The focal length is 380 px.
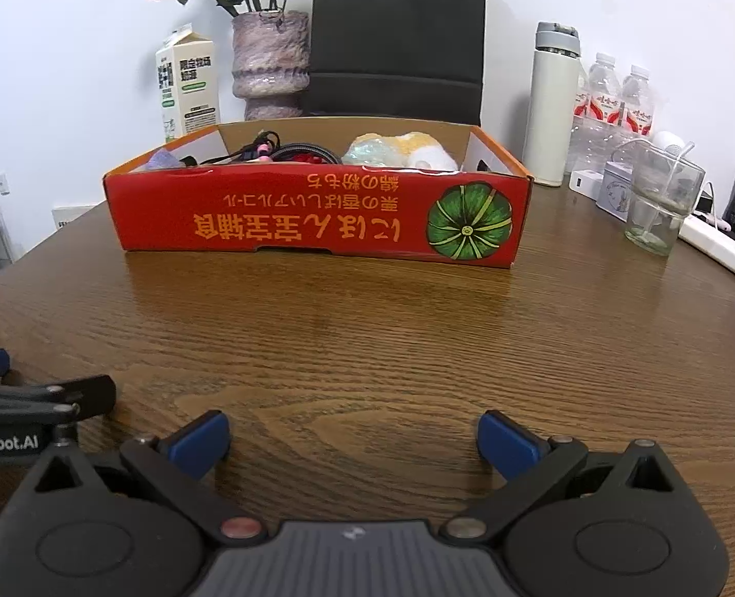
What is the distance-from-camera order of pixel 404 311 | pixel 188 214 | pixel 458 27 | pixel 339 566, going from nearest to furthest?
1. pixel 339 566
2. pixel 404 311
3. pixel 188 214
4. pixel 458 27

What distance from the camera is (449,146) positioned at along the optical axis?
0.421 m

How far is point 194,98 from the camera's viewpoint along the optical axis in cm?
47.1

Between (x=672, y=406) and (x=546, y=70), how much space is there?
16.77 inches

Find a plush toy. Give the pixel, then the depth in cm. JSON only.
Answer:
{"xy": [400, 149], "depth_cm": 36.5}

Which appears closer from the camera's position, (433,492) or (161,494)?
(161,494)

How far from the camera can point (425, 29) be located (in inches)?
16.75

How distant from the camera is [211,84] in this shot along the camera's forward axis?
1.585 ft

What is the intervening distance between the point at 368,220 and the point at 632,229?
296 millimetres

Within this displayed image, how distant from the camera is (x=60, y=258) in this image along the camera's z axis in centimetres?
28.8

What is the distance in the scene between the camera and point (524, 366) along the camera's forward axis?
185mm

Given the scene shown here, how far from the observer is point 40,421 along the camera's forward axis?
0.081 m

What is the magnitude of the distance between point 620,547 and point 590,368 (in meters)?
0.164

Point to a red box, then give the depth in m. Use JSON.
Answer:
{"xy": [318, 222], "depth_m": 0.255}

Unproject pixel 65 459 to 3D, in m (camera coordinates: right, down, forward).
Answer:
(-0.069, 0.036, 0.062)

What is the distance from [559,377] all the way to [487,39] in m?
0.566

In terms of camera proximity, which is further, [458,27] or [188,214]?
[458,27]

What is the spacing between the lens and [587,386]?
0.566 feet

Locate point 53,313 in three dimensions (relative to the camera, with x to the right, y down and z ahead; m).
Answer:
(-0.233, 0.007, 0.214)
